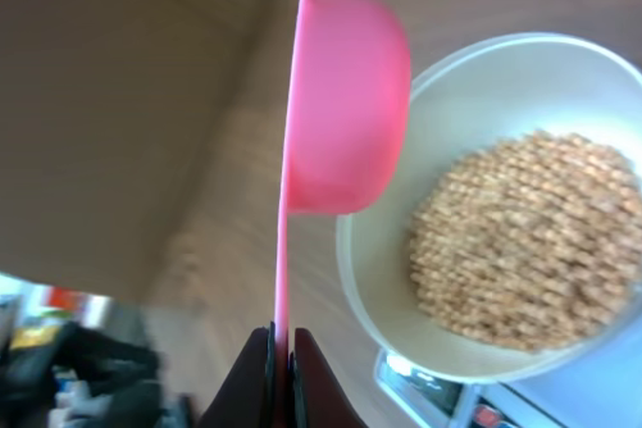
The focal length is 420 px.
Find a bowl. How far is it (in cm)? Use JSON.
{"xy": [524, 82], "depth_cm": 21.5}
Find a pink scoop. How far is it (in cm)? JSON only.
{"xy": [347, 103], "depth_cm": 9.7}
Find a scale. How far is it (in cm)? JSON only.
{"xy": [615, 388], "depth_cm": 19.3}
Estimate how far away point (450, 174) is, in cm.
26.9
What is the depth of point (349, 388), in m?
0.362
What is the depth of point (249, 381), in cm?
6.7
